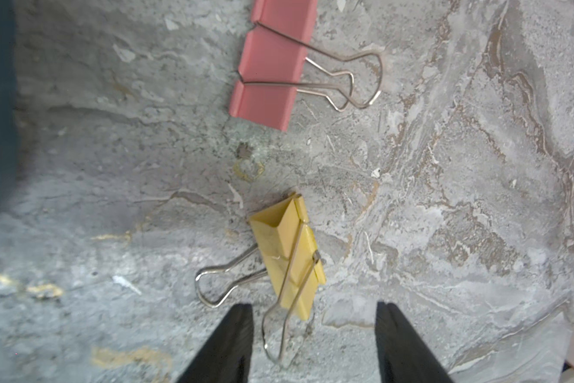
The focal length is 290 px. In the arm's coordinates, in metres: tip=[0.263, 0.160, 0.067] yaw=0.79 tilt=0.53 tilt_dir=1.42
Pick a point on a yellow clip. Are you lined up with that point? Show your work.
Yellow clip: at (287, 252)
Spot straight below the gripper: (282, 262)
Error right in the image ≈ 0.001 m
Error up in the image ≈ 0.004 m
Image right, in the arm's axes = (cos(yaw), sin(yaw)) = (cos(0.79), sin(0.79)) = (0.704, 0.710)
Image up, in the arm's axes = (-sin(yaw), cos(yaw)) = (-0.710, 0.704)
Move = error right × image right + error up × image up = 0.001 × (0.704, 0.710) + 0.004 × (-0.710, 0.704) = (-0.002, 0.004) m
New position = tip + move = (0.263, 0.160) + (-0.002, 0.004) = (0.261, 0.164) m
Distance to move = √((-0.002)² + 0.004²) = 0.004 m
Lined up (within 0.02 m)? 0.004 < 0.02, so yes
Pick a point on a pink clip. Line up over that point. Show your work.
Pink clip: at (274, 62)
Spot straight below the gripper: (282, 262)
Error right in the image ≈ -0.002 m
Error up in the image ≈ 0.080 m
Image right, in the arm's axes = (cos(yaw), sin(yaw)) = (cos(0.79), sin(0.79)) = (0.704, 0.710)
Image up, in the arm's axes = (-sin(yaw), cos(yaw)) = (-0.710, 0.704)
Move = error right × image right + error up × image up = -0.002 × (0.704, 0.710) + 0.080 × (-0.710, 0.704) = (-0.058, 0.055) m
New position = tip + move = (0.263, 0.160) + (-0.058, 0.055) = (0.205, 0.215) m
Distance to move = √((-0.058)² + 0.055²) = 0.080 m
Lined up before the move (within 0.02 m)? 0.080 ≥ 0.02, so no
